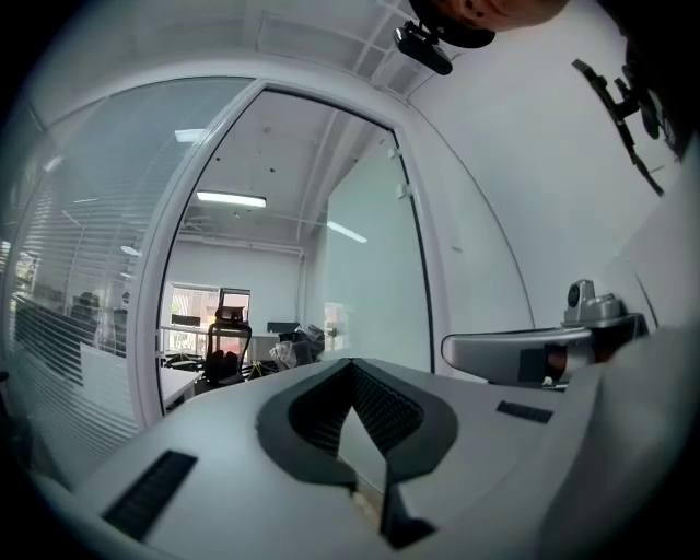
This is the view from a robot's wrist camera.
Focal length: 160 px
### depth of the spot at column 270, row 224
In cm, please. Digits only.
412.8

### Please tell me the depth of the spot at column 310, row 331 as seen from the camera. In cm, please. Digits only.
229.7

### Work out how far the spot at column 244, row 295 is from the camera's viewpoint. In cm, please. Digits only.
379.2

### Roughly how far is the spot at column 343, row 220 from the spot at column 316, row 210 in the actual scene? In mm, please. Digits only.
2242

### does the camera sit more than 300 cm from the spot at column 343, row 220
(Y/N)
N

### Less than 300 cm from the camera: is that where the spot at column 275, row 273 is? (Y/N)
N

